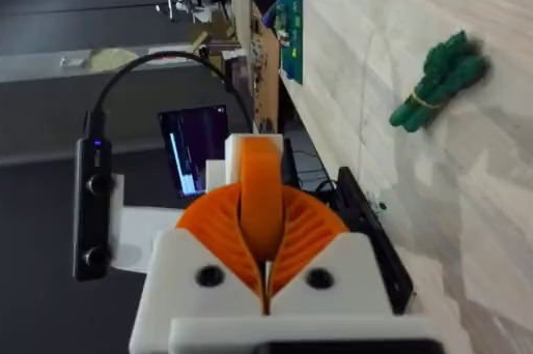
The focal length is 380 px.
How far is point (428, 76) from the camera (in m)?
0.269
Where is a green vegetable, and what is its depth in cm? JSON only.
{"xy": [438, 80], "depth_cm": 26.6}
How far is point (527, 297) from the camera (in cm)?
23.6
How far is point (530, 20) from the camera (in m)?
0.212
